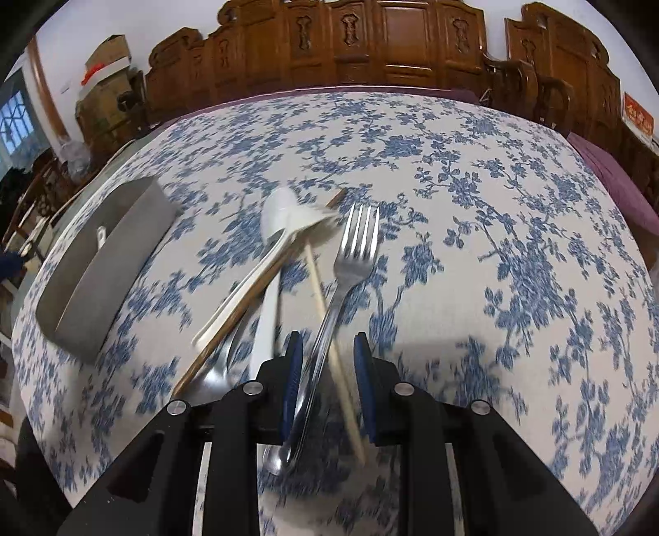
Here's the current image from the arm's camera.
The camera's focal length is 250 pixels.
- Please tell me the depth of the point at x=160, y=236 as seen from the camera.
- 22.8 cm
- From the camera's point of view, which is nearer: the point at x=421, y=282 or the point at x=287, y=99?
- the point at x=421, y=282
- Give me the depth of the point at x=406, y=400.
- 7.1 cm
- between the point at x=389, y=122 and the point at x=497, y=179 which is further from camera
- the point at x=389, y=122
